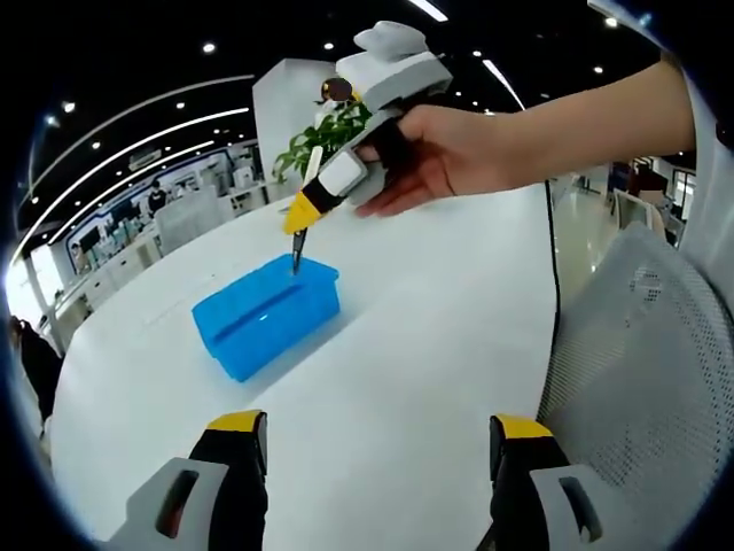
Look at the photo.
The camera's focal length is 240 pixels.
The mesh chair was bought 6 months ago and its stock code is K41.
[request] Can you tell how far the spot at pixel [198, 218] is from the camera?
[reply] approximately 4.0 feet
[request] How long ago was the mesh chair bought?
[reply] The mesh chair was bought 6 months ago.
[request] Give the depth of the spot at pixel [352, 315] relative to the camera.
[reply] approximately 1.0 feet
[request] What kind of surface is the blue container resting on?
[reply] A white tabletop.
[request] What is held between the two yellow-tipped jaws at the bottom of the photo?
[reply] Nothing is held between those two jaws.
[request] I'd like the distance from the camera to the spot at pixel [274, 124].
[reply] approximately 8.0 feet
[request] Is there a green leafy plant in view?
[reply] Yes, there is a green leafy plant in view.
[request] Find the distance between the spot located at [299, 243] and the camera.
[reply] approximately 0.7 feet
